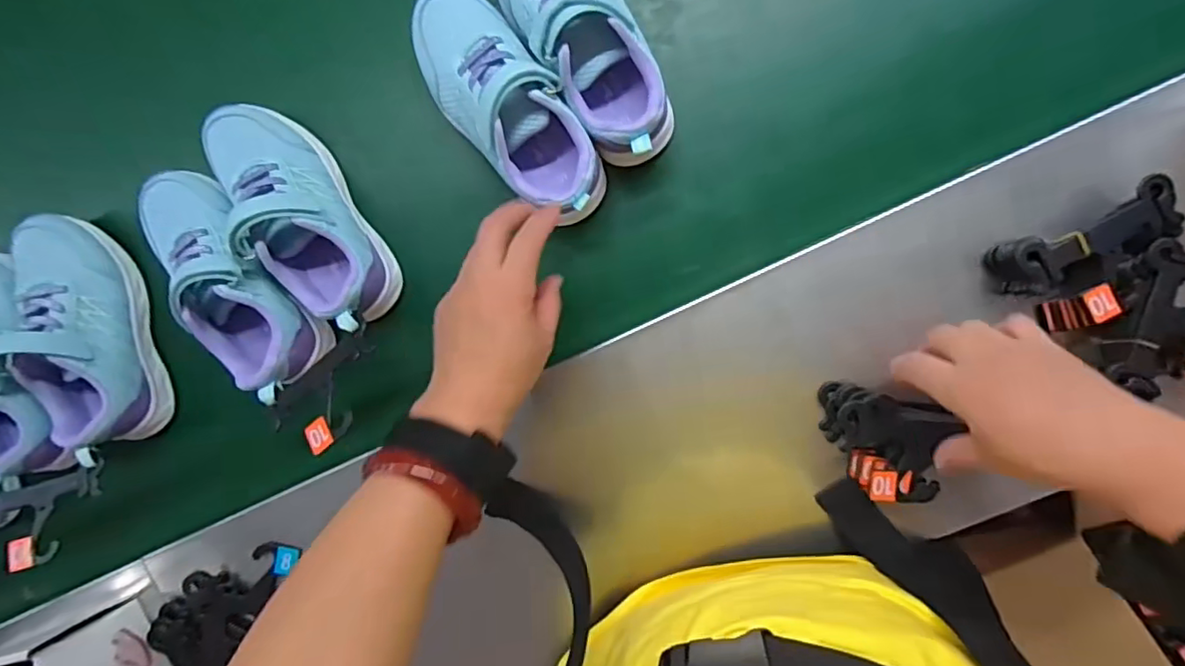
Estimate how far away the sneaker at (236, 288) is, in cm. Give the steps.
Edges: (143, 184), (296, 379)
Physical size parallel to the image plane: about 18.8 cm
Apparent size = sqrt((296 - 143)^2 + (379 - 184)^2) = 248 px
Focal length: about 590 px
Depth = focal length * physical size / apparent size = 590 * 18.8 / 248 = 44.7 cm
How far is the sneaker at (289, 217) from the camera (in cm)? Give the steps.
Edges: (214, 109), (349, 330)
Physical size parallel to the image plane: about 19.1 cm
Apparent size = sqrt((349 - 214)^2 + (330 - 109)^2) = 259 px
Depth = focal length * physical size / apparent size = 590 * 19.1 / 259 = 43.5 cm
